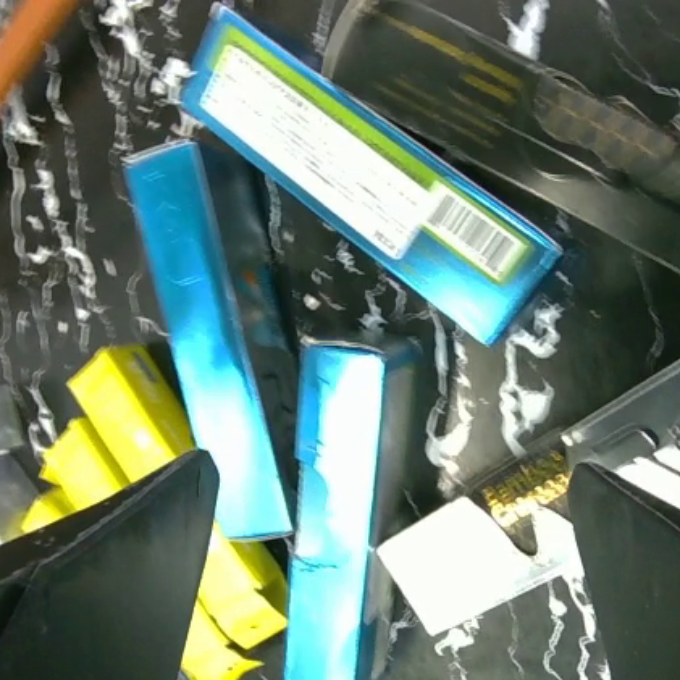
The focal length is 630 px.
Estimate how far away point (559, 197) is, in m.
0.223
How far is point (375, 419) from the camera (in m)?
0.269
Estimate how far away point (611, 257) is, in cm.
26.6
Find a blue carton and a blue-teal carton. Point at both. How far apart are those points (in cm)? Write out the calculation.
Blue carton: pixel (449, 241), depth ≈ 25.2 cm
Blue-teal carton: pixel (357, 386), depth ≈ 26.9 cm
Offset in the image plane ≈ 6.9 cm
Depth offset = 26.9 - 25.2 = 1.7 cm
Total distance = √(offset in the image plane² + depth offset²) = √(6.9² + 1.7²) = 7.1 cm
